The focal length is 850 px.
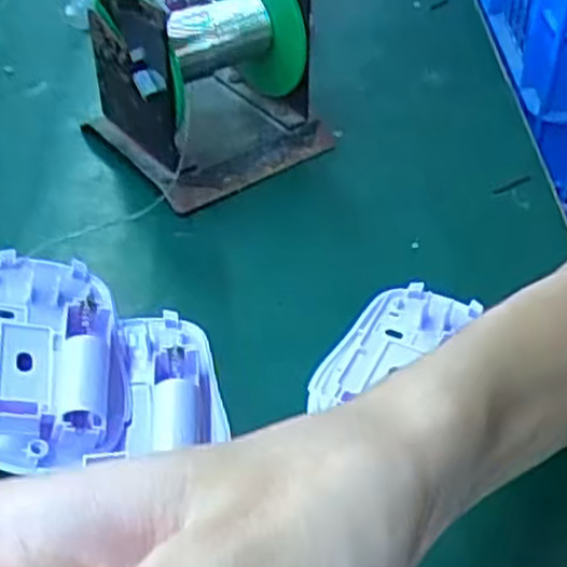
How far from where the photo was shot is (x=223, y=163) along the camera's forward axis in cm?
40.2

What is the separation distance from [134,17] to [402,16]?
0.709 feet

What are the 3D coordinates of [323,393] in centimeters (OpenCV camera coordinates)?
(1.5, 4.1, 31.2)

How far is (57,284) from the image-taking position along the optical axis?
1.085ft

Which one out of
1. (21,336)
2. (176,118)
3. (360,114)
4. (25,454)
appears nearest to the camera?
(25,454)

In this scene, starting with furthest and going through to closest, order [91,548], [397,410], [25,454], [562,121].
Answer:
[562,121]
[25,454]
[397,410]
[91,548]

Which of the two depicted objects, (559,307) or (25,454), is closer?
(559,307)

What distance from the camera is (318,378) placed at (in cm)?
31.8

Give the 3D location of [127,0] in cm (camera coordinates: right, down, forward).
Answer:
(-6.2, -11.3, 35.5)

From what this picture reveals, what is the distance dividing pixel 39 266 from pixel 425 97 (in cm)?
23.3

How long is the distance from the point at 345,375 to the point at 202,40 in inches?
6.61

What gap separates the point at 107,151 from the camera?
0.417 m

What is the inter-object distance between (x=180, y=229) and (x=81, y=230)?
0.142ft

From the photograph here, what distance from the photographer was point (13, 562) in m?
0.148

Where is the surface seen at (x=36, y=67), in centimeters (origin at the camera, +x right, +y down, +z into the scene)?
(-13.1, -11.5, 47.3)

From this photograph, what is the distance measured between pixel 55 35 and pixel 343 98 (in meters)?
0.166

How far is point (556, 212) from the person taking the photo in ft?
1.338

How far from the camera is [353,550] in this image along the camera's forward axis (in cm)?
15.0

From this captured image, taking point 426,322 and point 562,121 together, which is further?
point 562,121

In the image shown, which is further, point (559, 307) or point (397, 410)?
point (559, 307)

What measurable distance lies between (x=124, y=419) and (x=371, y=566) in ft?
0.556

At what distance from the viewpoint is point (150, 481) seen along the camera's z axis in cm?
15.6

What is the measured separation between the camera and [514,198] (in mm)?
409
